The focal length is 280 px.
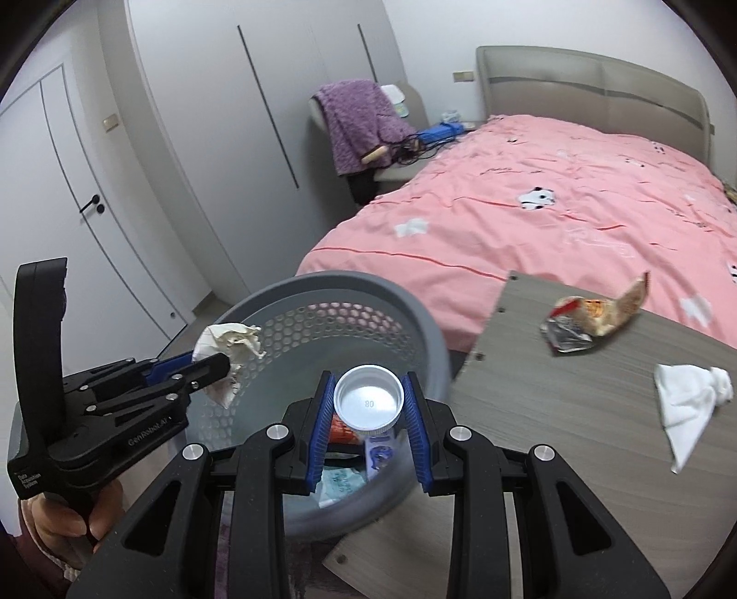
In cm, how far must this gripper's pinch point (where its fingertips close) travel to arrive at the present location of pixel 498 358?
13.1

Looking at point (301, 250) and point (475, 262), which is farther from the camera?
point (301, 250)

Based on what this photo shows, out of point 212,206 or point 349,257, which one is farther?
point 212,206

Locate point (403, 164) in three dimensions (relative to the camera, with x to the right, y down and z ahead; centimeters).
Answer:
(15.7, -66.6, 117.9)

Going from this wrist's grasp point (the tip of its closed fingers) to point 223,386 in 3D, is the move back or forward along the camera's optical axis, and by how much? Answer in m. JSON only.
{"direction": "forward", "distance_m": 0.059}

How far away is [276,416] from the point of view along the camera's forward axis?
35.7 cm

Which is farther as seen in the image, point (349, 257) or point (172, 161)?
point (172, 161)

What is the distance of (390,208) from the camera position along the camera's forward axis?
25.91 inches

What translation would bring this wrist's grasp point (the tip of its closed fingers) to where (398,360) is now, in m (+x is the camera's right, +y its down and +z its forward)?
(0.031, 0.022, 0.188)

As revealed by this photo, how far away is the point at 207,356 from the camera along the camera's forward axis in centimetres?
17.6

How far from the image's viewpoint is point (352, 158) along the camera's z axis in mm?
1121

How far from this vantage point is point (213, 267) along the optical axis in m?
1.330

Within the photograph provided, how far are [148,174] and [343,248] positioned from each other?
52.38 inches

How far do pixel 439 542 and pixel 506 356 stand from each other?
0.493ft

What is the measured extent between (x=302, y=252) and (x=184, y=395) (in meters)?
1.428

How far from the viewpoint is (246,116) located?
96.5 cm

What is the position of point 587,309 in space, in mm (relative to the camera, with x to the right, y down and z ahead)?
(171, 1, 173)

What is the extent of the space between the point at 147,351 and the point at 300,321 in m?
1.622

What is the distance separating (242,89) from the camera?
0.885 m

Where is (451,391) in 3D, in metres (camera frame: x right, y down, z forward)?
(0.062, 0.063, 0.202)

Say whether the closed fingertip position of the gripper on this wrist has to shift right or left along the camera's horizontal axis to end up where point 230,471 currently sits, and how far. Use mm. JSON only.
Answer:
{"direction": "left", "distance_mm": 40}

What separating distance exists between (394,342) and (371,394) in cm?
18.7

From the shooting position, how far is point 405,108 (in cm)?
148.8

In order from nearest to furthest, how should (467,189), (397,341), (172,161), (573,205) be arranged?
(397,341), (573,205), (467,189), (172,161)

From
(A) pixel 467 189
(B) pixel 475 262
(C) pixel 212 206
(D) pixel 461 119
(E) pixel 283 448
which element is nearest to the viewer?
(E) pixel 283 448

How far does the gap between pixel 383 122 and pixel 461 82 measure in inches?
50.42

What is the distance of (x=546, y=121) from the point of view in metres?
1.172
